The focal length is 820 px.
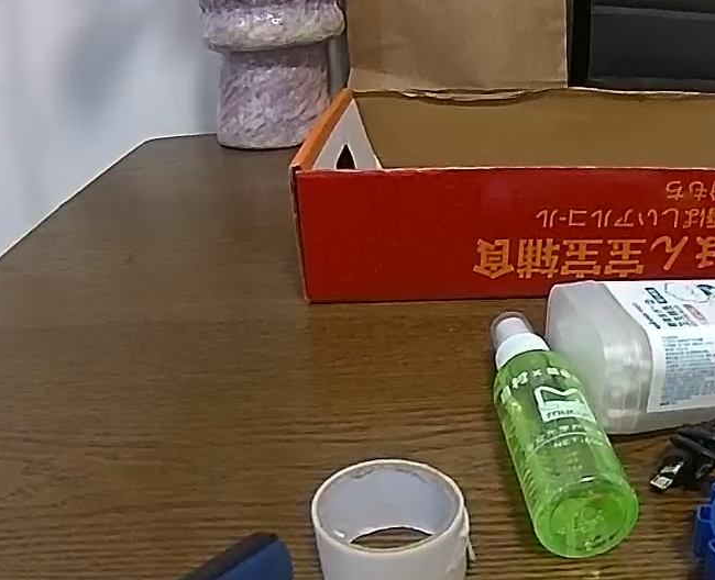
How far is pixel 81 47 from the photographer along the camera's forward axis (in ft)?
2.73

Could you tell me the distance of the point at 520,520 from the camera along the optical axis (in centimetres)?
25.5

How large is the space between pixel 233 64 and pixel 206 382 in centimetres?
43.8

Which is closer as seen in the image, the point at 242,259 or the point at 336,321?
the point at 336,321

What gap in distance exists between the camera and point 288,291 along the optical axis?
43.6 cm

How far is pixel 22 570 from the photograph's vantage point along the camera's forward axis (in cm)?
24.8

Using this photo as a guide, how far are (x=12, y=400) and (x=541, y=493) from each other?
246 millimetres

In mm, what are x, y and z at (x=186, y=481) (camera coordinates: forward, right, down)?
(290, -64, 68)

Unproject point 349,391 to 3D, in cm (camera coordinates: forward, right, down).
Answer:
(33.9, -0.4, 4.2)

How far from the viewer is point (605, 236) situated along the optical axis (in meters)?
0.39

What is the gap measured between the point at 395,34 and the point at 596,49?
185 mm

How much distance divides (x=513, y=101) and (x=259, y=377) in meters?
0.33

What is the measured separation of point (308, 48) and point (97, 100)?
0.906 feet

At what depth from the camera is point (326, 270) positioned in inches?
16.13

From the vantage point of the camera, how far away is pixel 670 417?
0.28 meters

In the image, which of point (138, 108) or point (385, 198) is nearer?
point (385, 198)

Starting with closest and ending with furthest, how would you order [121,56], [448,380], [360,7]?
[448,380] → [360,7] → [121,56]

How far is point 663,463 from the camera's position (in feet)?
0.83

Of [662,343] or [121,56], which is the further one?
[121,56]

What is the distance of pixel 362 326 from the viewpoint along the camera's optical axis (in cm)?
39.3

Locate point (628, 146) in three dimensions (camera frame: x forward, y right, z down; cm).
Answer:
(58.8, 20.0, -11.0)

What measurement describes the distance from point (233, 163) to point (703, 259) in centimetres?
42.8

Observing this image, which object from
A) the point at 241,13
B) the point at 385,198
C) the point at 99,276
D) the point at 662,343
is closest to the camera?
the point at 662,343
